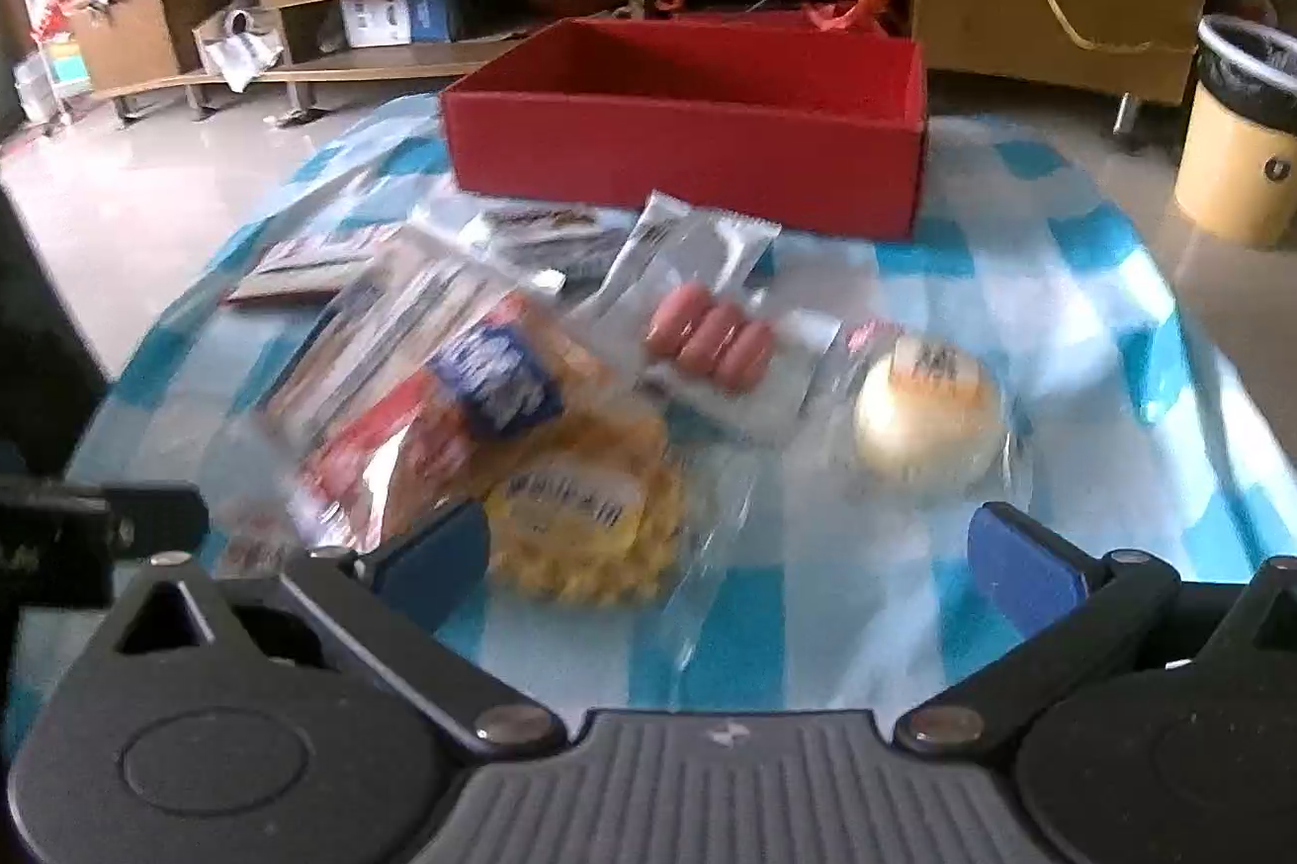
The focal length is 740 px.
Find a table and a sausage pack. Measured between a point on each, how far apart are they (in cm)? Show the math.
Table: at (1098, 262), depth ≈ 37.6 cm
Sausage pack: at (718, 331), depth ≈ 31.3 cm
Difference in the image plane ≈ 21.5 cm
Depth difference = 37.6 - 31.3 = 6.3 cm
Straight-line distance = √(difference in the image plane² + depth difference²) = √(21.5² + 6.3²) = 22.4 cm
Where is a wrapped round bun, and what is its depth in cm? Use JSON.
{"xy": [930, 405], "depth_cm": 26.2}
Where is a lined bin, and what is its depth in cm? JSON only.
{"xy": [1261, 129], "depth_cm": 74.1}
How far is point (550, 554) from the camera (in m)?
0.238
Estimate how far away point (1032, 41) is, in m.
0.898
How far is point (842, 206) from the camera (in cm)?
39.3
